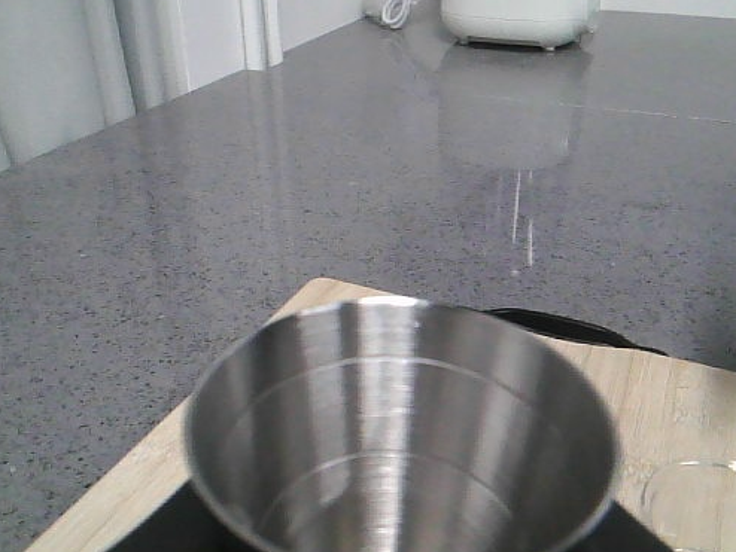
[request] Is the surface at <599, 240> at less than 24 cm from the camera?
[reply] No.
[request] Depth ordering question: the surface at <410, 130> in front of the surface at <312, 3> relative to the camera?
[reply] Yes.
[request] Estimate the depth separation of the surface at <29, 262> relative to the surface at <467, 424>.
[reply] From the viewpoint, the surface at <29, 262> is farther than the surface at <467, 424> by approximately 37.6 cm.
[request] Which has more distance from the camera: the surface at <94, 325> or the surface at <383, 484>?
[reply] Between the surface at <383, 484> and the surface at <94, 325>, the greater distance from the camera belongs to the surface at <94, 325>.
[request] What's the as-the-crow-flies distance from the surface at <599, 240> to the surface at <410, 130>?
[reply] The straight-line distance between the surface at <599, 240> and the surface at <410, 130> is 26.1 cm.
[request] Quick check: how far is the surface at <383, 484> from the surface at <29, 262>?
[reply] Between the surface at <383, 484> and the surface at <29, 262>, the distance is 43.0 cm.
